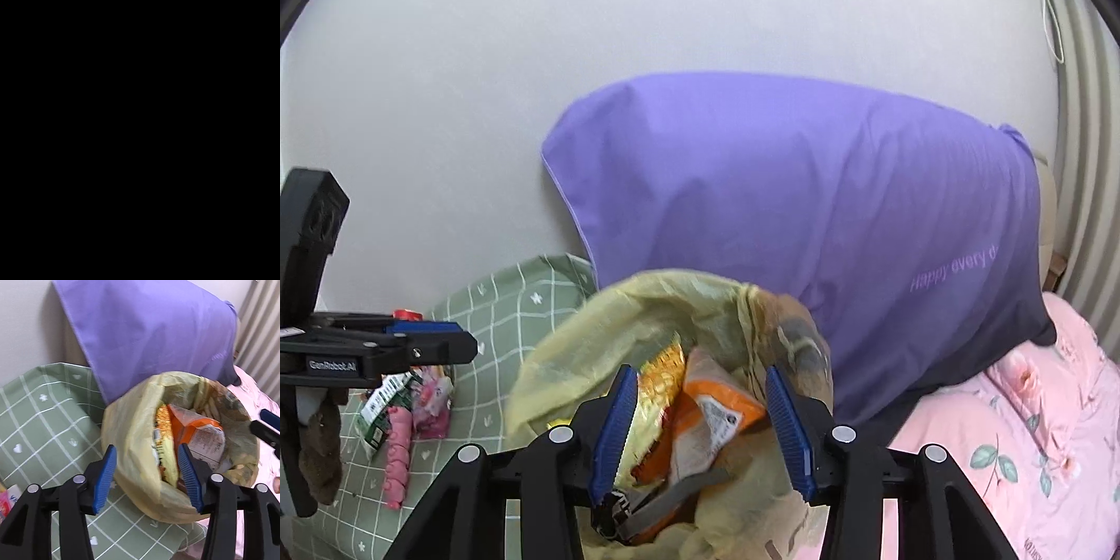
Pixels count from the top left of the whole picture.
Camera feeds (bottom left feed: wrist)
Prompt: The trash bag at (137,410) vs pixel (188,320): is the first one farther from the camera?
Response: no

Prompt: So which is further, pixel (227,489) or pixel (210,459)?
Response: pixel (210,459)

Prompt: Estimate how far from the lens pixel (189,466) is. [cm] No need to be exact.
Response: 9

Prompt: What's the depth of pixel (101,402) in this frame (cm)? No need to be exact.
Response: 32

Prompt: How far into the scene is pixel (171,461), counting from the camera (cm)? No need to be exact.
Response: 24

Prompt: Estimate the distance that separates the trash bag at (137,410) and pixel (227,489). [cm] No need to be exact.
Response: 15

Prompt: Find the depth of pixel (260,403). [cm] No need to be exact.
Response: 109

Prompt: How far do you reckon pixel (189,466) is from pixel (260,403) (cm)? No need to be exact.
Response: 142

